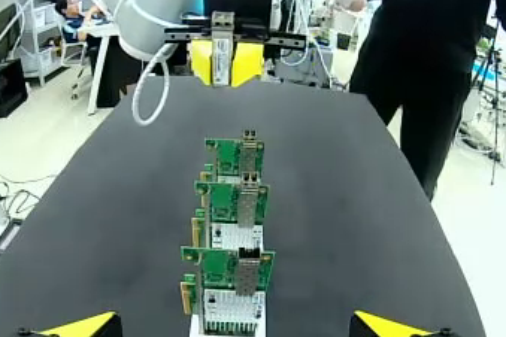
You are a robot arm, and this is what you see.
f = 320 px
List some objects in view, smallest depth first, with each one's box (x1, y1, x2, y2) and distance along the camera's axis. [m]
green circuit board: [182, 248, 275, 297], 0.221 m
green circuit board: [196, 180, 269, 225], 0.277 m
green circuit board: [206, 130, 264, 177], 0.333 m
white desk: [82, 22, 119, 115], 2.019 m
white office chair: [461, 88, 481, 125], 2.459 m
white office chair: [57, 16, 88, 100], 2.579 m

